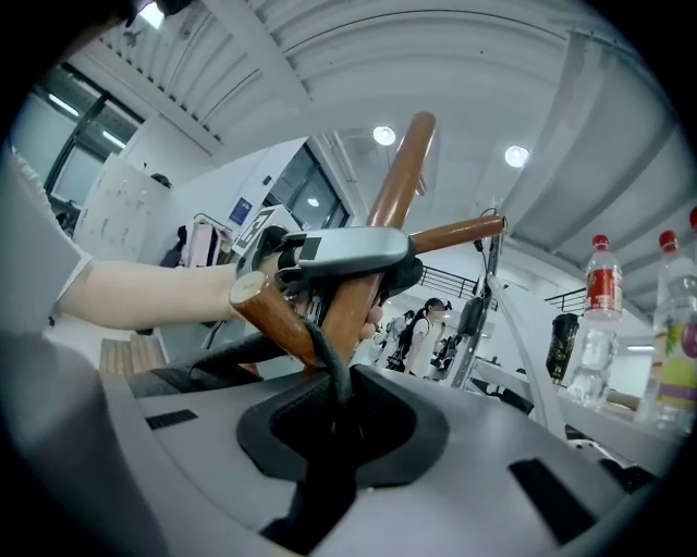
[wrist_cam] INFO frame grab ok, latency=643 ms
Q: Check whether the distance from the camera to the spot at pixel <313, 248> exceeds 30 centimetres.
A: nope
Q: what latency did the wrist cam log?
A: 643 ms
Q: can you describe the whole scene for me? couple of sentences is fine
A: It's a wide fisheye view of an indoor space with a white ribbed ceiling and round lights. In front, an arm with a grey device strapped on is by some brown wooden rods, above a grey surface with a black fitting. Clothes hang on the left, people are in the background, and red-capped plastic bottles stand on the right.
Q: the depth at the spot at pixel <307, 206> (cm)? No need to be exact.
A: 429 centimetres
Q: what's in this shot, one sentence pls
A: A fisheye view of a bright white room, with an arm wearing a grey wrist-mounted device next to some brown wooden rods, and clear plastic bottles with red caps on the right.
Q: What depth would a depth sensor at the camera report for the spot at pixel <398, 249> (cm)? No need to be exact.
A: 10 centimetres
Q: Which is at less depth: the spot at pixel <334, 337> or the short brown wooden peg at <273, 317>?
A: the short brown wooden peg at <273, 317>
